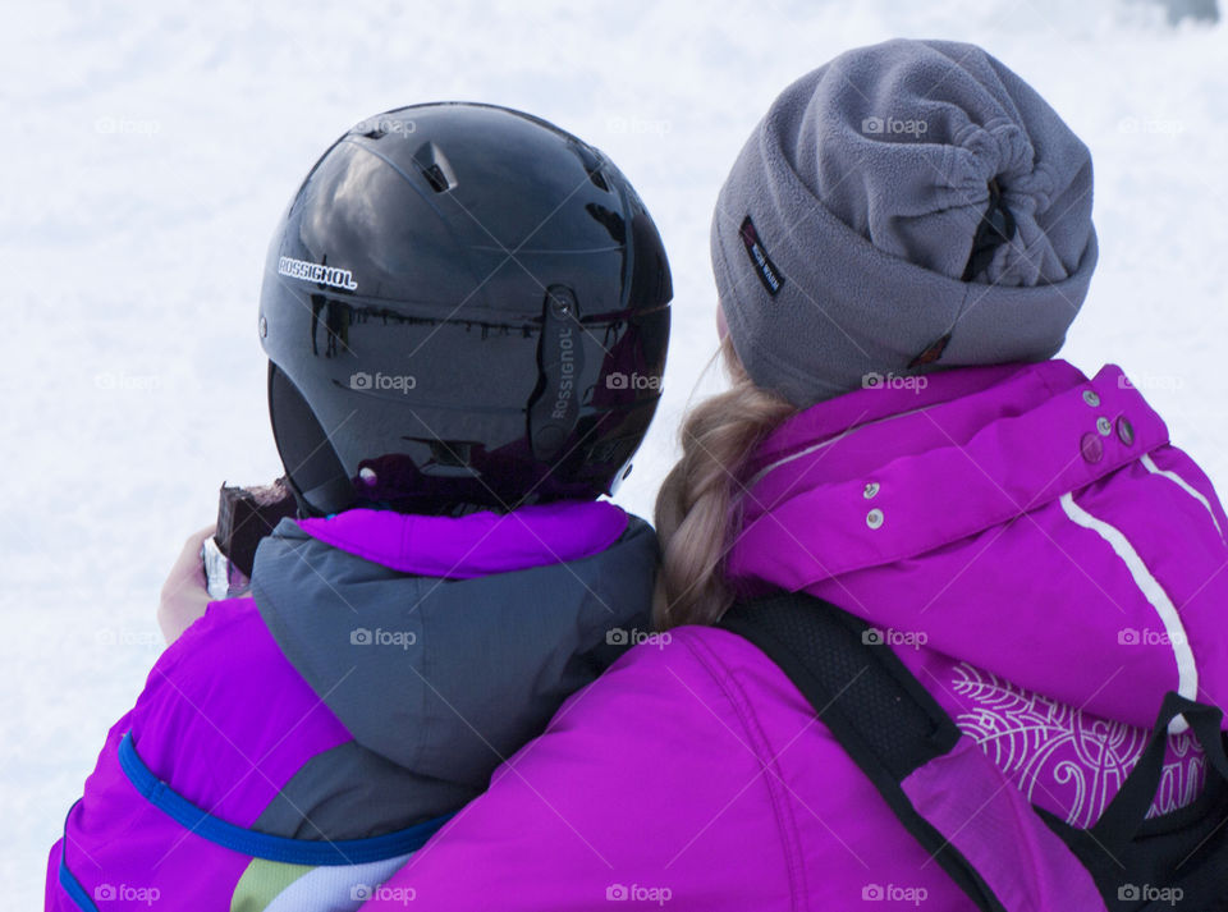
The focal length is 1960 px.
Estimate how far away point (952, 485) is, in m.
1.064
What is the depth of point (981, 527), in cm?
105.7
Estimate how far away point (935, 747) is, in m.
1.024
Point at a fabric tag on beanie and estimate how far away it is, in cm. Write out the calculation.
Location: (760, 259)
Edge pixels: (742, 221), (778, 293)
Span in the image = √((778 − 742)² + (293 − 221)²) = 80 px
Actual span ≈ 4.9 cm
Depth = focal length × actual span ÷ span in the image = 1960 × 4.9 ÷ 80 = 120.0 cm
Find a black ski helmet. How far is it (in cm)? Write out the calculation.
Location: (463, 317)
Edge pixels: (302, 509), (598, 152)
Span in the image = √((598 − 302)² + (509 − 152)²) = 464 px
Actual span ≈ 27.6 cm
Depth = focal length × actual span ÷ span in the image = 1960 × 27.6 ÷ 464 = 116.6 cm
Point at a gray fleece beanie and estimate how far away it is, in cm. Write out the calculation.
Location: (903, 224)
Edge pixels: (723, 305), (1080, 143)
Span in the image = √((1080 − 723)² + (305 − 143)²) = 392 px
Actual span ≈ 22.7 cm
Depth = focal length × actual span ÷ span in the image = 1960 × 22.7 ÷ 392 = 113.5 cm
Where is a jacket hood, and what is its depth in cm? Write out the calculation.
Location: (456, 622)
Edge pixels: (275, 637), (651, 599)
Span in the image = √((651 − 275)² + (637 − 599)²) = 378 px
Actual span ≈ 21.1 cm
Depth = focal length × actual span ÷ span in the image = 1960 × 21.1 ÷ 378 = 109.4 cm
